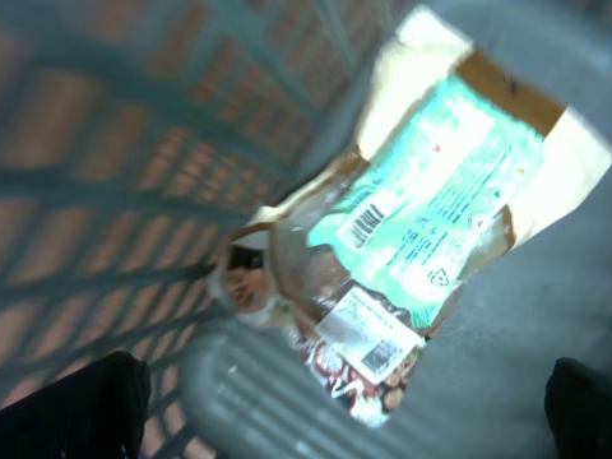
Estimate depth: the surface at (x=466, y=83).
about 0.232 m

Looking at this photo, what's the depth of the surface at (x=170, y=27)?
about 0.121 m

Let me know how far beyond the surface at (x=448, y=129) the surface at (x=457, y=427) sits along the viewing direction.
about 0.037 m

How far is the surface at (x=390, y=375) from where the picture was taken?
about 0.235 m

please estimate depth for the surface at (x=415, y=79)
about 0.240 m

What is the depth value of the surface at (x=107, y=128)?
about 0.125 m

